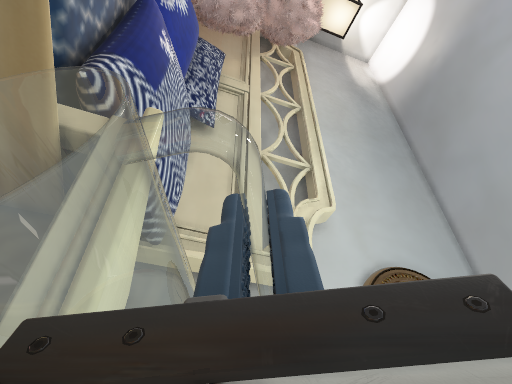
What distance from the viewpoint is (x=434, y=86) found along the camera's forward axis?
204.6cm

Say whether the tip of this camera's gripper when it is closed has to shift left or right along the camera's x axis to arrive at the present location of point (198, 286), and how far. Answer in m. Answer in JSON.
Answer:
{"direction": "left", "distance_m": 0.019}

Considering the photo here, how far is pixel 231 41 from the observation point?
2.005 m

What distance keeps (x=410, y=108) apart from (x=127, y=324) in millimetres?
2470

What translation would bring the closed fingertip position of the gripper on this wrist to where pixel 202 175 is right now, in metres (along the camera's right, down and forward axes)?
(-0.192, -0.068, 1.007)

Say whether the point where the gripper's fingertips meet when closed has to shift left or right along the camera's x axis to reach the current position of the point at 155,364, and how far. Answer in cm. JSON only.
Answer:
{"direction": "left", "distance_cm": 2.0}

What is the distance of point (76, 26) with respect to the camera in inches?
23.60

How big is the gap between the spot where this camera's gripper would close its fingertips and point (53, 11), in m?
0.561

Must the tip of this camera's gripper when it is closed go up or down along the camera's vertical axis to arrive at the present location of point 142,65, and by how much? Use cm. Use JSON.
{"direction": "up", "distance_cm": 27.5}

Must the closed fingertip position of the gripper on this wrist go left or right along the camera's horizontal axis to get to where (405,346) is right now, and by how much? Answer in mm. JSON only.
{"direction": "right", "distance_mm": 26}

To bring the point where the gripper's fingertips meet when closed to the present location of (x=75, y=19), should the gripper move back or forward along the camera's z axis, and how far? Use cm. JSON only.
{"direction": "forward", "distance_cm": 42.3}

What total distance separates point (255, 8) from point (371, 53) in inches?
64.14

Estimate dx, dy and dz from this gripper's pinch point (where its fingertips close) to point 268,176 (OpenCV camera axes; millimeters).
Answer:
(54, -76, 1267)

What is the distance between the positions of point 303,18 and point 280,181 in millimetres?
1034

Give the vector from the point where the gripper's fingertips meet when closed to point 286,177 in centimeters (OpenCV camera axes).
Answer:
(13.6, -7.4, 130.7)

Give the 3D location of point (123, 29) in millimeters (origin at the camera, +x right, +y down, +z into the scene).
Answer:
(-305, -374, 753)

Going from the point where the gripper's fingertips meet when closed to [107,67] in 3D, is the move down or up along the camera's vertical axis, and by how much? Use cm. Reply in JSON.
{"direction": "up", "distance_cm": 23.6}

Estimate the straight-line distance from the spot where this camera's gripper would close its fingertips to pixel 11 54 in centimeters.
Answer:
32.0

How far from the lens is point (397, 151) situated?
2.023 m

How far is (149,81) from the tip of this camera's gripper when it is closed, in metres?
0.630
